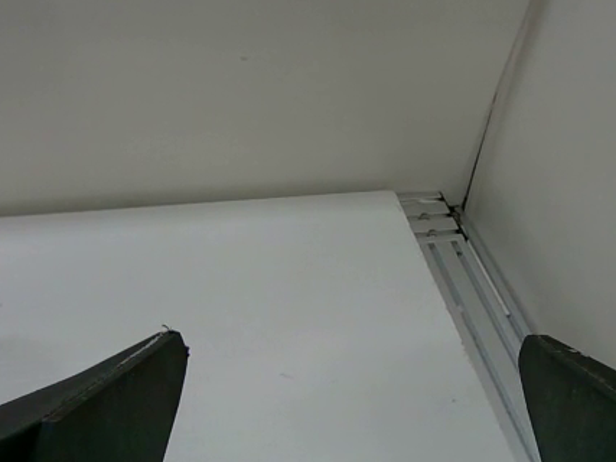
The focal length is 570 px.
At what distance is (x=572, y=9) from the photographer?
519 mm

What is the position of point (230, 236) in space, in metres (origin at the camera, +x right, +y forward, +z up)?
(-0.083, 0.623, -0.006)

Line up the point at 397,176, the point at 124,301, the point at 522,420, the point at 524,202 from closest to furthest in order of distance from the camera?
1. the point at 522,420
2. the point at 124,301
3. the point at 524,202
4. the point at 397,176

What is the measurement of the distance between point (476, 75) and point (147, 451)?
0.580 m

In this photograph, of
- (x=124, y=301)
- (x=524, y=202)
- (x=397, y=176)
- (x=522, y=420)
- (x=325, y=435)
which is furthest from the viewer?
(x=397, y=176)

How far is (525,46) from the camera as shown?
0.591 metres

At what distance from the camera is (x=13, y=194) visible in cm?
60.9

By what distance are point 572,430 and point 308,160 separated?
56.2cm

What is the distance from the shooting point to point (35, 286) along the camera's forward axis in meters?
0.557

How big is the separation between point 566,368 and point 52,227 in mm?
597

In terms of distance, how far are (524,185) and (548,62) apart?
5.16 inches

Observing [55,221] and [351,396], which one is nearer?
[351,396]

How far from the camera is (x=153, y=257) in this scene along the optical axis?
595 mm

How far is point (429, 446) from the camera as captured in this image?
0.460 metres

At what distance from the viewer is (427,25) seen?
1.849 feet

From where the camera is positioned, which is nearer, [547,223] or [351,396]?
[351,396]

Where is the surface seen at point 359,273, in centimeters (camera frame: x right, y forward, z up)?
(5.5, 59.8, -4.5)

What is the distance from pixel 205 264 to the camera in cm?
59.1

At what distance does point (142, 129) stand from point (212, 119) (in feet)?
0.230

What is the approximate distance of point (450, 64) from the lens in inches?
23.59

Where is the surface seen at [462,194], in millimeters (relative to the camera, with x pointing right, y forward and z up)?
(204, 744, 49)

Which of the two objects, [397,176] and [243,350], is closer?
[243,350]

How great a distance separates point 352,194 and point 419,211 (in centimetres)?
8.7
